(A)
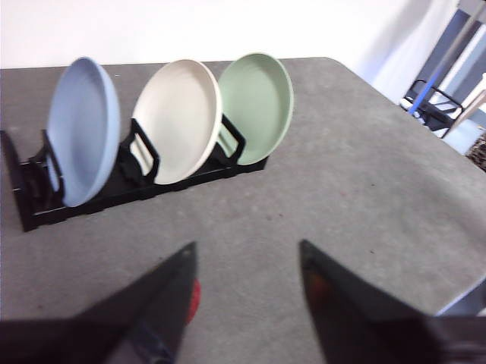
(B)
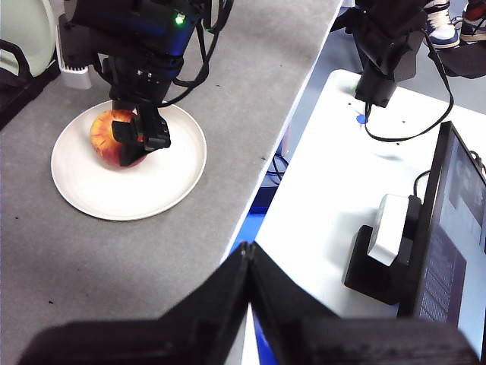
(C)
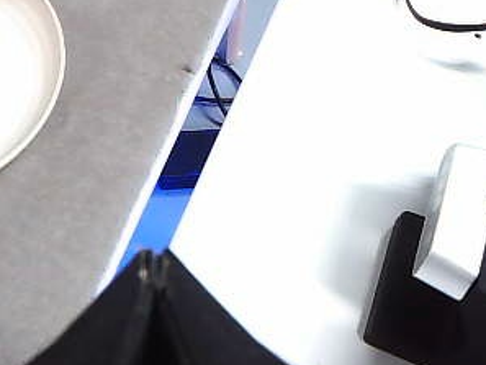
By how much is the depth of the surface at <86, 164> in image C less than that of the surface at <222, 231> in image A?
7.6 cm
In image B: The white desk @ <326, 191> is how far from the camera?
~49.6 cm
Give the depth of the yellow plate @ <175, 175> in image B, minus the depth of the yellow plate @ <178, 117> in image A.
-9.4 cm
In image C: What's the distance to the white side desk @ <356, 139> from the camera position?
~50.8 cm
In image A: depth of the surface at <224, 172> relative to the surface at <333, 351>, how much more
~51.8 cm
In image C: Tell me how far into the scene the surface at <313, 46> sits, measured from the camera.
~53.6 cm
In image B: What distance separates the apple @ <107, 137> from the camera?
~44.2 cm
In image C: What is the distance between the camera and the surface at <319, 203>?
~48.4 cm
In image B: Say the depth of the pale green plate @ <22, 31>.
~51.2 cm
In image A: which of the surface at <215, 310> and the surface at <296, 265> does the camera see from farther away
the surface at <296, 265>
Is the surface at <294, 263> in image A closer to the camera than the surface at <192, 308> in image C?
no
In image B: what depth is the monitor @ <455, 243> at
~36.4 cm
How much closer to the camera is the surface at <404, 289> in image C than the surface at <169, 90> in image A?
12.3 cm
